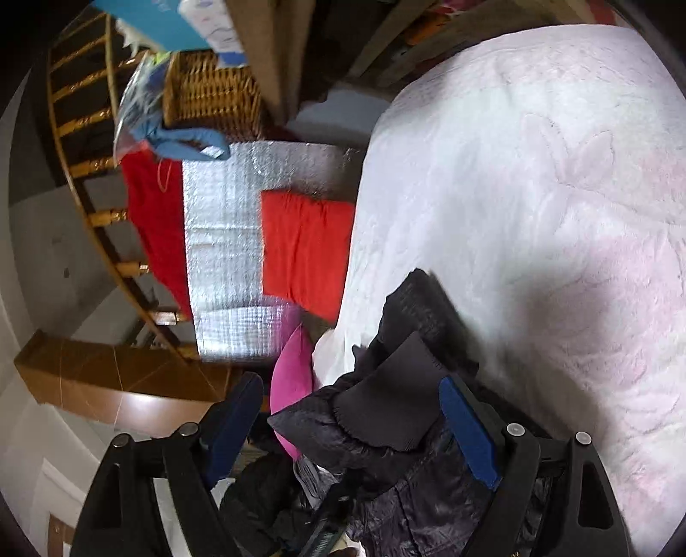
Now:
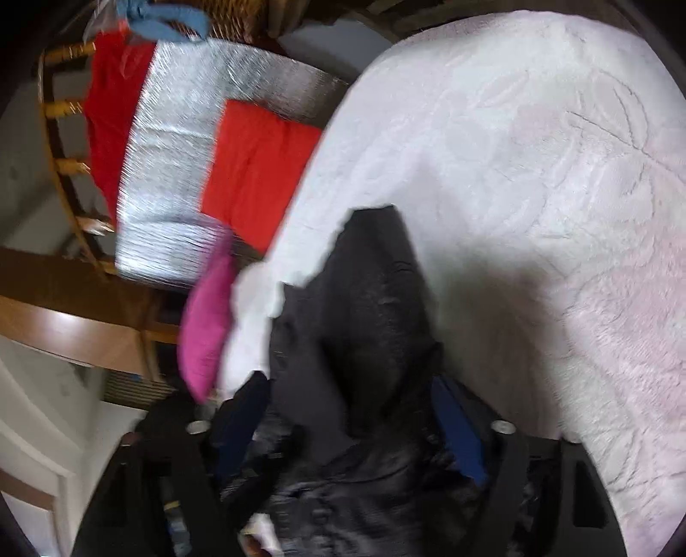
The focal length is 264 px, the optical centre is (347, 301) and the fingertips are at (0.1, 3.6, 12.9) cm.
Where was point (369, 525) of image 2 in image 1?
[436, 517]
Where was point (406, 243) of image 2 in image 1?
[440, 297]
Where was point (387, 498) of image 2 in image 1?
[445, 488]
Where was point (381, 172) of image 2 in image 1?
[405, 246]
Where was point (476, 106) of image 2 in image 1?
[453, 180]
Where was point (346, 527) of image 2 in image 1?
[422, 527]
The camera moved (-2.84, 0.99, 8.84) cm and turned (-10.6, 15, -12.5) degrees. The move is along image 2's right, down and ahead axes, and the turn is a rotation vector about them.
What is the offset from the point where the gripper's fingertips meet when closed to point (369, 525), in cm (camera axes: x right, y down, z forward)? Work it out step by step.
Same point in image 1: (436, 517)
Lens distortion: too large to triangulate
Depth ~ 15.7 cm
Right of the camera ~ 1.8 cm
Down from the camera ~ 18.2 cm
From the fingertips = (right, down, depth) - fingertips = (1.8, 18.2, 15.7) - (0.1, 3.6, 12.9) = (1.7, 14.6, 2.8) cm
If I closed now, would that point be between the fingertips? no
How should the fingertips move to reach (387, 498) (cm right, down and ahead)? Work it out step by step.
Same point in image 1: (445, 488)
Lens distortion: too large to triangulate
Depth ~ 15.0 cm
Right of the camera ~ 2.9 cm
Down from the camera ~ 14.2 cm
From the fingertips = (right, down, depth) - fingertips = (2.9, 14.2, 15.0) - (0.1, 3.6, 12.9) = (2.8, 10.6, 2.1) cm
If I closed now, would that point be between the fingertips? no
